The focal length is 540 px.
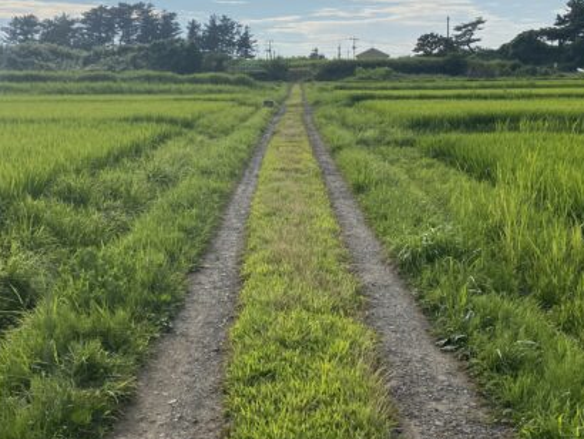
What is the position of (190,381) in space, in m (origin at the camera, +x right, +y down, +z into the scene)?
(-0.73, 1.15, 4.04)

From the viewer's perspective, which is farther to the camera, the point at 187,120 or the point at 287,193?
the point at 187,120

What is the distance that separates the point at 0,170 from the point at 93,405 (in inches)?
229

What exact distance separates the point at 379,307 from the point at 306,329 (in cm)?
103

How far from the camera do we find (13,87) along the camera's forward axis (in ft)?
136

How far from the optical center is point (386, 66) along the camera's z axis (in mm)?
64896

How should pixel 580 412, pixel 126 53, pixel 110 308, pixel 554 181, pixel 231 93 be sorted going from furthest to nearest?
pixel 126 53, pixel 231 93, pixel 554 181, pixel 110 308, pixel 580 412

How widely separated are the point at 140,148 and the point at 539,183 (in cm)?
896

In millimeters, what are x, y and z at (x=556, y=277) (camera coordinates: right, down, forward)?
(2554, 546, 5249)

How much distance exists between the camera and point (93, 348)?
13.7 ft

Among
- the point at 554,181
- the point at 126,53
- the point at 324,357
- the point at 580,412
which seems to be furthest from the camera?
the point at 126,53

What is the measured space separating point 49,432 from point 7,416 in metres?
0.29

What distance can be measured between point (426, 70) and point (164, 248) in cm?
6278

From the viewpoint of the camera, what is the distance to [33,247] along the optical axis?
6.42 meters

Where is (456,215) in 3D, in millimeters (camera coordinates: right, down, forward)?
(2272, -62, 7422)

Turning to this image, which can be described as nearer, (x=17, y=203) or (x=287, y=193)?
(x=17, y=203)

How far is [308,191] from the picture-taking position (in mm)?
9592

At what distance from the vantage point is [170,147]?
1360 centimetres

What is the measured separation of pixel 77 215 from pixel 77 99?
26.0 m

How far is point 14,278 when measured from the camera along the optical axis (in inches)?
216

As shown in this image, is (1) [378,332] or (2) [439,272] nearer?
(1) [378,332]

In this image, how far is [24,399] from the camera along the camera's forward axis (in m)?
3.60

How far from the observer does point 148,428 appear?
353 cm
